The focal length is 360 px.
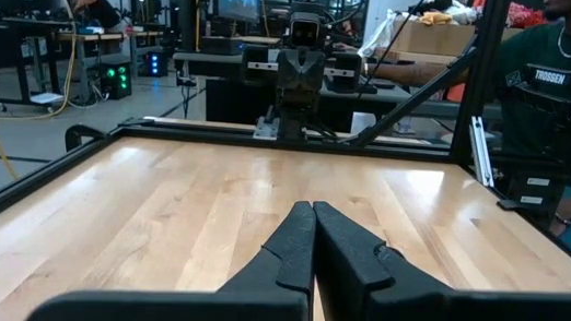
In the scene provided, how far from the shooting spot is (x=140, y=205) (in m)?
0.494

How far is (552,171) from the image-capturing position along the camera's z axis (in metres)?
0.768

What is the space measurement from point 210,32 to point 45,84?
4.248m

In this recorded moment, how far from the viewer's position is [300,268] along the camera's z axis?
0.066 metres

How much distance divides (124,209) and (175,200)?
0.231 ft

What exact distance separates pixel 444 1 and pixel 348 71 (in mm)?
1970

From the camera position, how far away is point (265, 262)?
0.221 feet

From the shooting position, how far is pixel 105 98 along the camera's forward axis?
15.064ft

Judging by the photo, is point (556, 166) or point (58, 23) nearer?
point (556, 166)

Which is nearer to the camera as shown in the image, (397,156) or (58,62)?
(397,156)

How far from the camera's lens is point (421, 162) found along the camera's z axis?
0.761m

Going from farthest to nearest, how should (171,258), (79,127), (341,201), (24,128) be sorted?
(24,128), (79,127), (341,201), (171,258)

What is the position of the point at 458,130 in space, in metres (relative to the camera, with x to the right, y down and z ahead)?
(0.363, -0.063, 0.746)

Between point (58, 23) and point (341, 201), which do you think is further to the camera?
point (58, 23)

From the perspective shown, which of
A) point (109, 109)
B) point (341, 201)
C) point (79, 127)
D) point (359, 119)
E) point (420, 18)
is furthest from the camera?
point (109, 109)

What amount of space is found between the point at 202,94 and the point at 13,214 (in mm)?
1063

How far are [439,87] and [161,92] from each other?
16.541 ft

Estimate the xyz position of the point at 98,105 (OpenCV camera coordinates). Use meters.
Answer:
(-2.323, -0.687, 4.358)

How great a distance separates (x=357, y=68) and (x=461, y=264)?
347mm

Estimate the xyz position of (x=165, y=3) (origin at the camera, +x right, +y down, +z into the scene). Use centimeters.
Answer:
(-159.4, -208.6, 468.3)

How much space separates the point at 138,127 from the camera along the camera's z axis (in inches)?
30.95

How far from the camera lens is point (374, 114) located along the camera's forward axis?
1161 millimetres

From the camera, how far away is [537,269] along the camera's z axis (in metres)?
0.425
